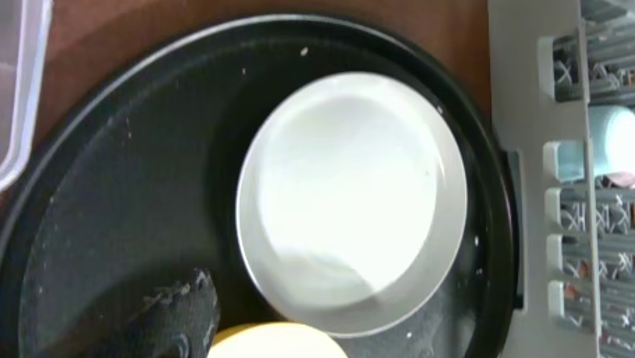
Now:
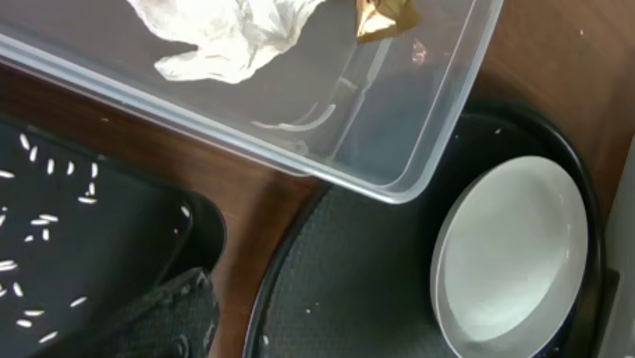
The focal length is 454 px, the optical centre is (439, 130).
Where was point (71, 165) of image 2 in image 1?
out of view
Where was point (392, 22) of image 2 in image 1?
out of view
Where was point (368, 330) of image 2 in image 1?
hidden
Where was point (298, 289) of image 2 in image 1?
[62, 339]
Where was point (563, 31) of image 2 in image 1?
out of view
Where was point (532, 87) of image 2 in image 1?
out of view
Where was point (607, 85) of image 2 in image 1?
out of view
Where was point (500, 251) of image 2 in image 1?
[355, 186]
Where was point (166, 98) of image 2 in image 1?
out of view
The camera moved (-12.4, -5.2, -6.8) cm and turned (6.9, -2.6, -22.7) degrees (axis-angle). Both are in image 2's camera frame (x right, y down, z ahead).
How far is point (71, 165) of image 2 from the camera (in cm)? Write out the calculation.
Same point in image 1: out of view, so can't triangulate
Depth ≈ 22.4 cm
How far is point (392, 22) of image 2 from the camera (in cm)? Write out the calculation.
Same point in image 1: out of view, so can't triangulate
Depth ≈ 28.6 cm
